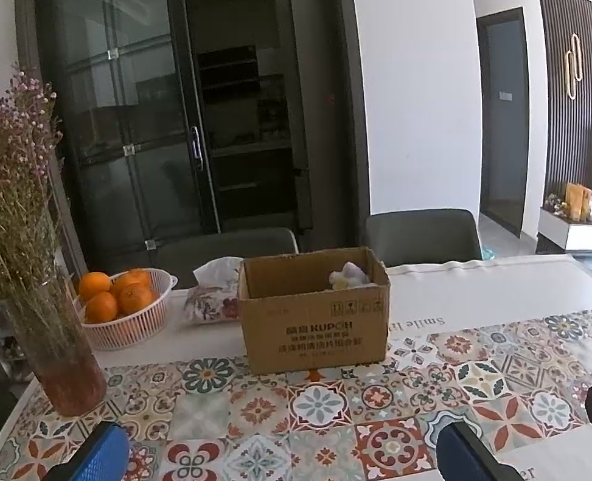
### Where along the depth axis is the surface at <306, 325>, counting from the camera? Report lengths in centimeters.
55.9cm

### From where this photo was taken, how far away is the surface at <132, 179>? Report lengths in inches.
68.0in

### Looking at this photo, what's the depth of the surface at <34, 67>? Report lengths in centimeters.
140.0cm

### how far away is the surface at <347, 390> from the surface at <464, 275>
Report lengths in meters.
0.496m

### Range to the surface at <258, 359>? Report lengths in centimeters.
58.0cm

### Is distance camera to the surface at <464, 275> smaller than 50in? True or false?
True

